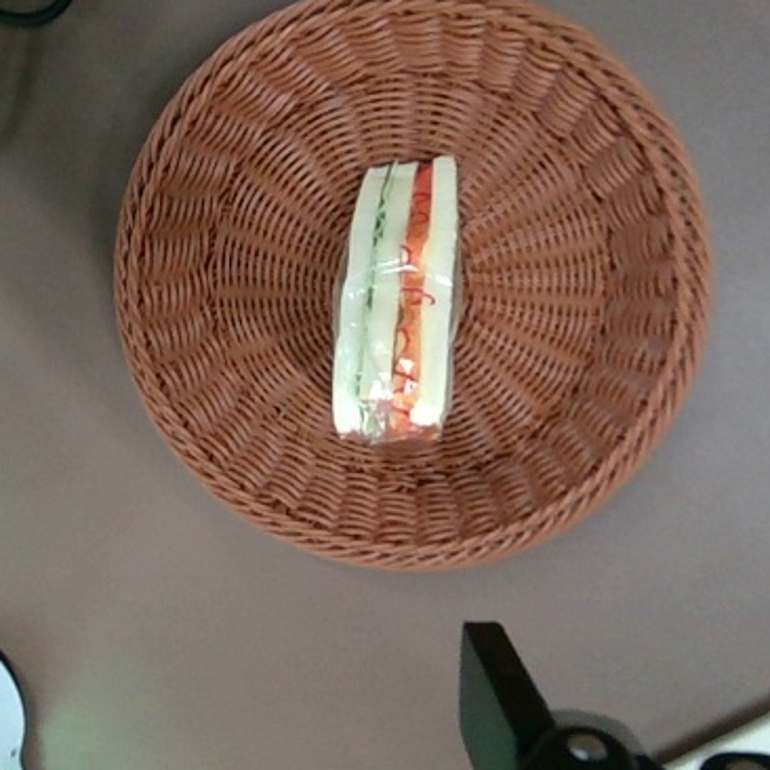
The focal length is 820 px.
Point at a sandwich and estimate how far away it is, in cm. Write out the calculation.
Position in the image: (396, 304)
Edge pixels: (339, 296), (455, 301)
Size in the image = √((455 - 339)² + (301 - 296)²) = 116 px
Actual size ≈ 5.2 cm
Depth = focal length × actual size / size in the image = 820 × 5.2 / 116 = 36.8 cm
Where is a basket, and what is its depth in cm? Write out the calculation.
Position in the image: (573, 272)
Edge pixels: (114, 275), (707, 275)
Size in the image = 707 - 114 = 593 px
Actual size ≈ 29.0 cm
Depth = focal length × actual size / size in the image = 820 × 29.0 / 593 = 40.1 cm
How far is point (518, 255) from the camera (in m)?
0.422
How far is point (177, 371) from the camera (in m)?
0.445
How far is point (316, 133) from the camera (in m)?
0.430
